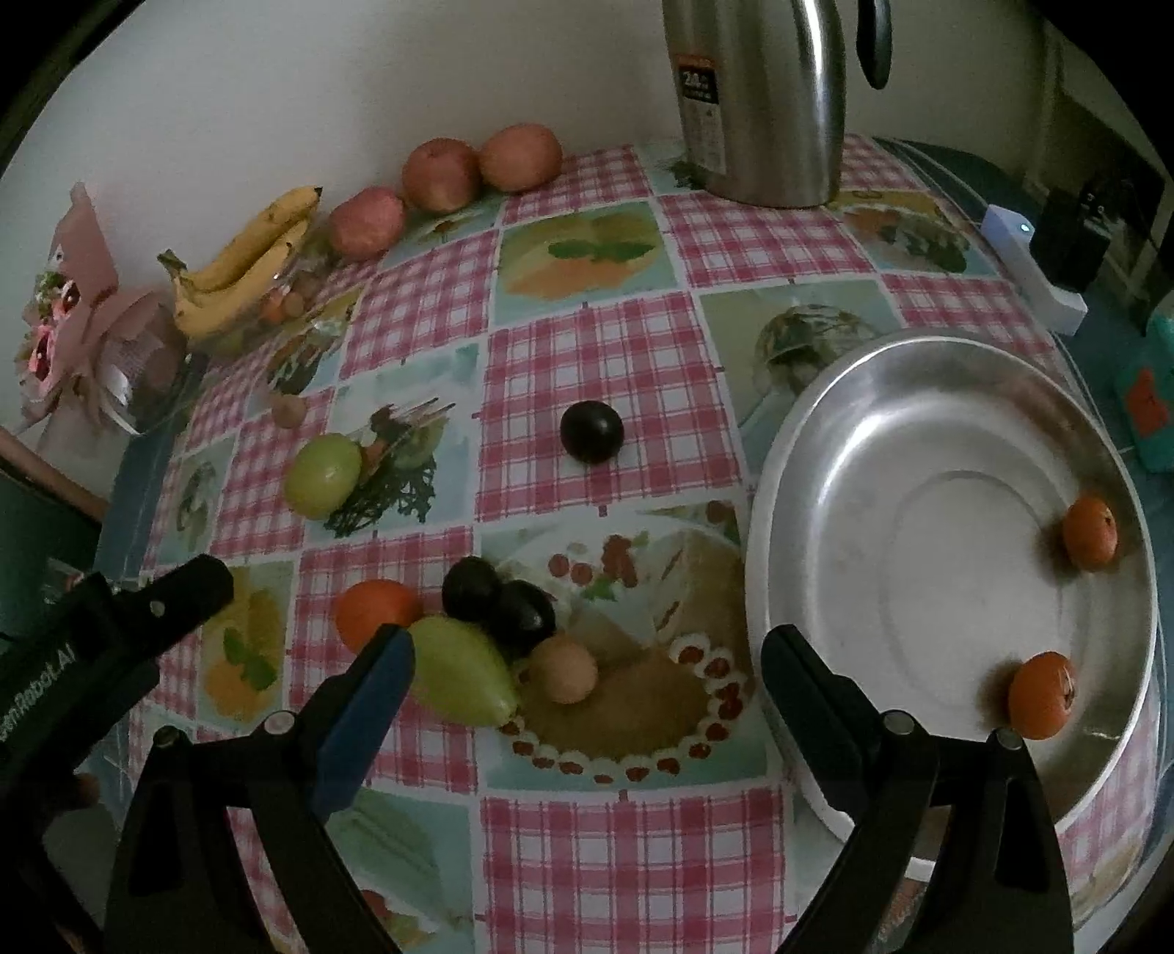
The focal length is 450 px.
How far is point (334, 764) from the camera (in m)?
0.064
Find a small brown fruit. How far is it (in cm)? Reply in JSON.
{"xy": [563, 668], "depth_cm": 15.3}
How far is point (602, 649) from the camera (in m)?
0.173
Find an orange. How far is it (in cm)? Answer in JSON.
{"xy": [376, 610], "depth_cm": 16.6}
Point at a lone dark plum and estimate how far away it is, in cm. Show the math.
Location: (591, 432)
Edges: (559, 432), (624, 432)
Size in the image = 624 - 559 = 65 px
True size ≈ 2.8 cm
Depth = focal length × true size / size in the image = 450 × 2.8 / 65 = 19.4 cm
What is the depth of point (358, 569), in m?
0.216
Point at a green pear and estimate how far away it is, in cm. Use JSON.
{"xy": [461, 680], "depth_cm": 14.9}
